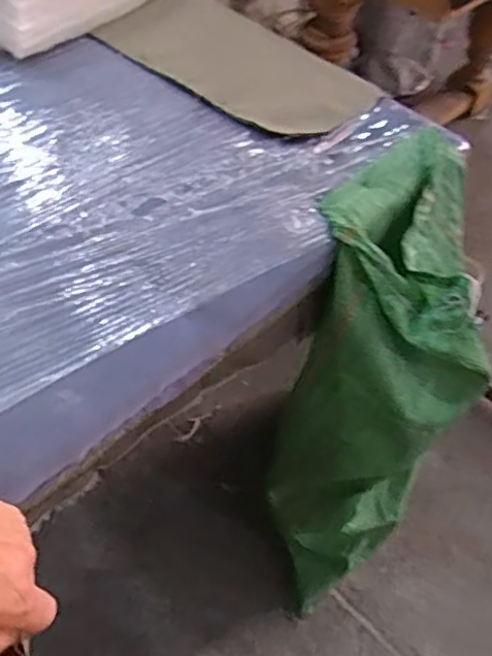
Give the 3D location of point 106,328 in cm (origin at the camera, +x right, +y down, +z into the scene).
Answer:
(-13.1, 0.0, 61.2)

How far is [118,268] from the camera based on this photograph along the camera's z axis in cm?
65.4

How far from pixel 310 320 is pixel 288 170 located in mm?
179

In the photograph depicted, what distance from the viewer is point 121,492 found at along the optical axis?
3.817 ft

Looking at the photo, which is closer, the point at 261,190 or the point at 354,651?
the point at 261,190

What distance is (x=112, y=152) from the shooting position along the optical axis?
2.548 feet

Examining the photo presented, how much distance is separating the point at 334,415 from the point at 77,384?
374 mm

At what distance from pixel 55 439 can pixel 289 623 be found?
0.67 meters

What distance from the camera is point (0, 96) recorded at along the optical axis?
0.83 meters

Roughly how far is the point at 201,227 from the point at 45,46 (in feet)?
1.38

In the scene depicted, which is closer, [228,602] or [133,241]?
[133,241]

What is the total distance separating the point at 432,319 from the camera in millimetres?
711

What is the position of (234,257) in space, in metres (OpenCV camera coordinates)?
(-0.012, -0.074, 0.665)

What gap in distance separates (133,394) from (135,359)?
0.107 feet

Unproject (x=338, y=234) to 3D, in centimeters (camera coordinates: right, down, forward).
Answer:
(10.2, -10.3, 69.4)

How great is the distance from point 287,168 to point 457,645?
0.81 meters

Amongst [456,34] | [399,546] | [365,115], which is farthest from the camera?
[456,34]

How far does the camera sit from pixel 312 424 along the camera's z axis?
34.14 inches

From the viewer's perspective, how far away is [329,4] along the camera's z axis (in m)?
1.15

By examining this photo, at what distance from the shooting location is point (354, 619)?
106.8 cm

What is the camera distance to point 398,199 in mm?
745

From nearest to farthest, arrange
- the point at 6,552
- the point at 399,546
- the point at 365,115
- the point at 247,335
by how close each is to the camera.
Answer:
the point at 6,552 → the point at 247,335 → the point at 365,115 → the point at 399,546

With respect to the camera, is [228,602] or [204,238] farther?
[228,602]
